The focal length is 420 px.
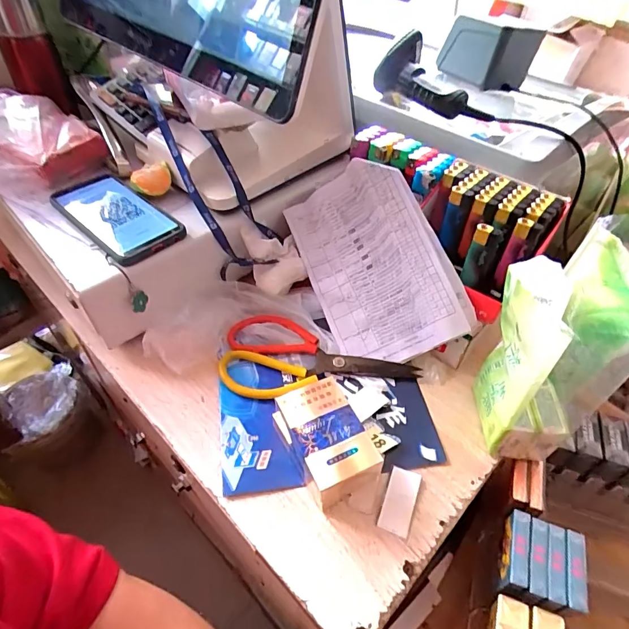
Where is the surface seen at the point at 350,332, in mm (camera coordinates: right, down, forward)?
(39, 19, 451)

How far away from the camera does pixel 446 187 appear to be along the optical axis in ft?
1.48

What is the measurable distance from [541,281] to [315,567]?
27.8 centimetres

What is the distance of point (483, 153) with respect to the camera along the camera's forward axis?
0.47 m

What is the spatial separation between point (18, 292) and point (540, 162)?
109.2cm

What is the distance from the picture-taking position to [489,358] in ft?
1.25

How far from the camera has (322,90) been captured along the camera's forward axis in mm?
435

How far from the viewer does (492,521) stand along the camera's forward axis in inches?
16.46

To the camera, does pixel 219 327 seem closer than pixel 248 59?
Yes

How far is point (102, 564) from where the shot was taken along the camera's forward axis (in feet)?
1.01

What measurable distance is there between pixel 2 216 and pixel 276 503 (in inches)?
20.89

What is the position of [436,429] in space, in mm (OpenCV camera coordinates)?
(114, 107, 393)

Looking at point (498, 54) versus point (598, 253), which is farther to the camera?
point (498, 54)

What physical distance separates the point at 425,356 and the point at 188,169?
1.044 ft

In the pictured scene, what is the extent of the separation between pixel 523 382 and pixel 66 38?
719 millimetres

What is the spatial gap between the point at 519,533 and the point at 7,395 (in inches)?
45.47

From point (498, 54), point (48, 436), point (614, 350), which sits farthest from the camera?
point (48, 436)

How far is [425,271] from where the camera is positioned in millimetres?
396

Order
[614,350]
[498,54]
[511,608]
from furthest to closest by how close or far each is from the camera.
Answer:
[498,54] > [614,350] > [511,608]

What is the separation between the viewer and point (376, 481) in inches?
13.89

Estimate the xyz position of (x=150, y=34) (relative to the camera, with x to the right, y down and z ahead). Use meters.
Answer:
(-0.153, -0.261, 0.391)

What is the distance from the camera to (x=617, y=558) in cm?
41.2
